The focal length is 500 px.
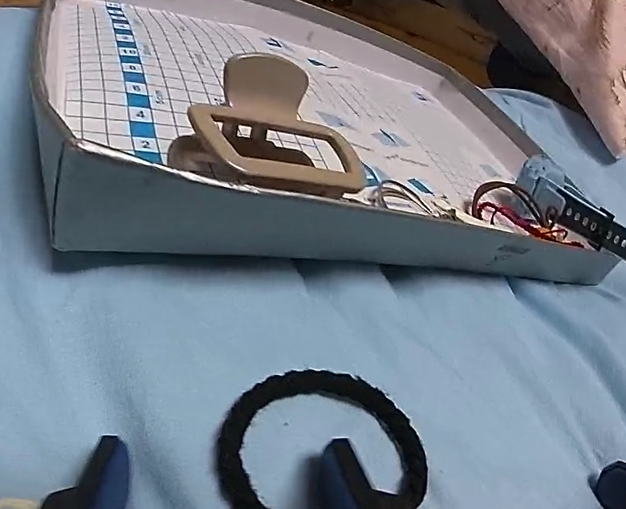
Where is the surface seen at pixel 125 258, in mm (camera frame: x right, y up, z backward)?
(-58, -1, -146)

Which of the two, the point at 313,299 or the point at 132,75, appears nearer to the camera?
the point at 313,299

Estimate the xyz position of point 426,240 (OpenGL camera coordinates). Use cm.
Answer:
(4.3, 0.6, -18.6)

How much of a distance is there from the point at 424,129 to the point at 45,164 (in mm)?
277

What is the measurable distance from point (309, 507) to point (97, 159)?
9.9 cm

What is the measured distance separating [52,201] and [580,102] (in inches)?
21.48

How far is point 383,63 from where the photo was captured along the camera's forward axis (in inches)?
16.39

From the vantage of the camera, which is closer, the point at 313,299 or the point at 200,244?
the point at 200,244

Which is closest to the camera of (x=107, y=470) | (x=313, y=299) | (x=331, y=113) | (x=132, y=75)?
(x=107, y=470)

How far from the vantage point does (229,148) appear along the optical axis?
5.60 inches

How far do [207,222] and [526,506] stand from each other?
0.127 m

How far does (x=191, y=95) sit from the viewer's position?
0.216 meters

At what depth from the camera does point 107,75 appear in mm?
200

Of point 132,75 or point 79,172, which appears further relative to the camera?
point 132,75

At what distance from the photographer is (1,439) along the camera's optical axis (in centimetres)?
8.8

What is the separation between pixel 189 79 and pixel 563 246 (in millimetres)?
203

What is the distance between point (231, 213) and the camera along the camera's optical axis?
0.140m

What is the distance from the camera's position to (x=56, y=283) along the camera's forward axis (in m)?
0.128

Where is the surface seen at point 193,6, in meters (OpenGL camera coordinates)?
(-0.077, 0.181, -0.317)

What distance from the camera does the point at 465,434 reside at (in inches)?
5.65

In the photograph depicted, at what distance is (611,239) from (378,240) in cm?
18.5

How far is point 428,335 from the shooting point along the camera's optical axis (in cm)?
17.8

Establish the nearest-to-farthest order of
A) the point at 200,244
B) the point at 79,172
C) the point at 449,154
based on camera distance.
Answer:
1. the point at 79,172
2. the point at 200,244
3. the point at 449,154
